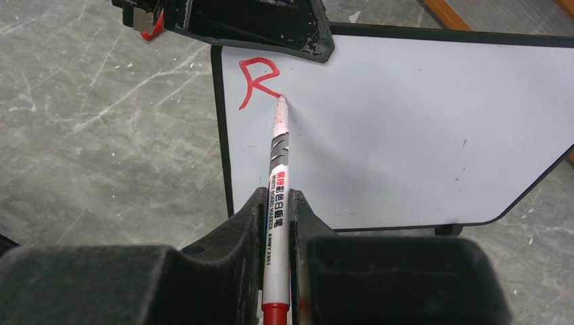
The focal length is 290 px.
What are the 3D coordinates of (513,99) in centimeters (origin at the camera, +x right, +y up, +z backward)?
(15.5, 4.3, -20.3)

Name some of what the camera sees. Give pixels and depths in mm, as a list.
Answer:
- white marker [278, 156]: 152 mm
- whiteboard [407, 129]: 214 mm

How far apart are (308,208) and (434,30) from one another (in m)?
0.13

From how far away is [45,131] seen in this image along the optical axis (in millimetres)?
303

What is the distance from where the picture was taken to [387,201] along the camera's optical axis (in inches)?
11.05

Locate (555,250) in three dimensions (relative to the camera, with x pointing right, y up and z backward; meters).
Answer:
(0.341, -0.115, -0.376)

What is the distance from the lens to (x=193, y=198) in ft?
1.04

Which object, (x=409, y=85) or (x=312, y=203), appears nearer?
(x=409, y=85)

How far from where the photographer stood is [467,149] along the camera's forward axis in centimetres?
23.7

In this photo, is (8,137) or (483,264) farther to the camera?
(8,137)

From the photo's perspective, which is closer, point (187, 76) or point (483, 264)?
point (483, 264)

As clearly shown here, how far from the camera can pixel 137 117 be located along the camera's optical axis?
0.32 metres

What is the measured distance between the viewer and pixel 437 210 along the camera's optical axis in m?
0.30

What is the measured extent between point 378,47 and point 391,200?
0.16 metres

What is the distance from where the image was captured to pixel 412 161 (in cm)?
24.1

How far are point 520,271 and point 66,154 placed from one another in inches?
21.48

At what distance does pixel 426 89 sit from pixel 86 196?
1.082 ft

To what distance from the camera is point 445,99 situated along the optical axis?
0.20 metres
